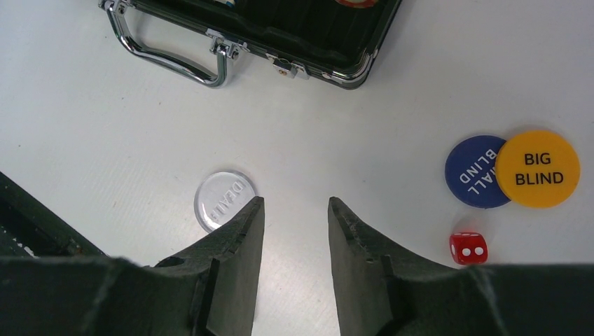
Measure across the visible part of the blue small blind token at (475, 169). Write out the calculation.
Real span ≈ 4.7 cm
Endpoints: (473, 136), (479, 207)
Span in the image = √((479 − 473)² + (207 − 136)²) = 71 px
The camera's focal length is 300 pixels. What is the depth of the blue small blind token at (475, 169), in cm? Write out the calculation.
Distance = focal length × real span ÷ span in the image = 300 × 4.7 ÷ 71 = 19.9 cm
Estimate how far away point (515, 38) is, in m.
0.197
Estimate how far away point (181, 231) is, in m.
0.243
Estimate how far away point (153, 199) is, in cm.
24.9
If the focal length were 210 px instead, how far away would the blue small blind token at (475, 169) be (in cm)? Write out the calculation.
Distance = focal length × real span ÷ span in the image = 210 × 4.7 ÷ 71 = 13.9 cm
